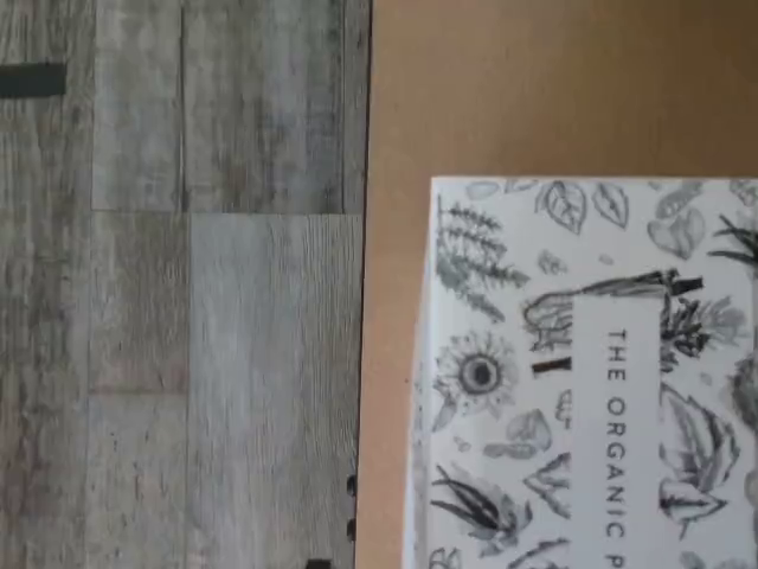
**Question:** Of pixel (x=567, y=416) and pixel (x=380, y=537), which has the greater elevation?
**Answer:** pixel (x=567, y=416)

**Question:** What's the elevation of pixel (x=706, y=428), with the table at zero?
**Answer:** 18.7 cm

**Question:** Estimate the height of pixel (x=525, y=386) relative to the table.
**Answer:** 18.4 cm

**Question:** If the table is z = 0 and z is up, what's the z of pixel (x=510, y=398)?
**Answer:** 18.4 cm

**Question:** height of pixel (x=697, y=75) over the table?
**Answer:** 0.0 cm

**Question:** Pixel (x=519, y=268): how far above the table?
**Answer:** 18.3 cm

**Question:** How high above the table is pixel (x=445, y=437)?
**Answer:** 18.2 cm

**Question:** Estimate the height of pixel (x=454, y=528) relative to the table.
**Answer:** 18.3 cm

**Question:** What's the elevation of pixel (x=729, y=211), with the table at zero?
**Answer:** 18.4 cm

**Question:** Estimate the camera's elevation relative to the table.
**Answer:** 30.8 cm

